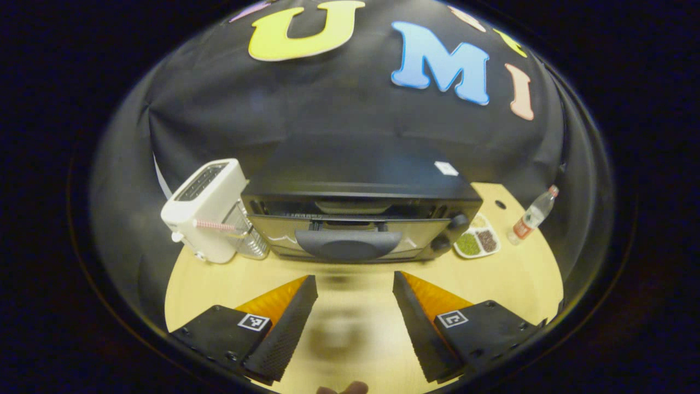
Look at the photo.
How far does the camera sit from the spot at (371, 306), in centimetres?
24.5
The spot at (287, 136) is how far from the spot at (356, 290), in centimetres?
49.5
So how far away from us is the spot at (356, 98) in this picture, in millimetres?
408
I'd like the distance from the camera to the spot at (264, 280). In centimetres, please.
27.6
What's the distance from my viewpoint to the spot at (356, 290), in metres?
0.271
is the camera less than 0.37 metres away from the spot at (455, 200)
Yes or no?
Yes
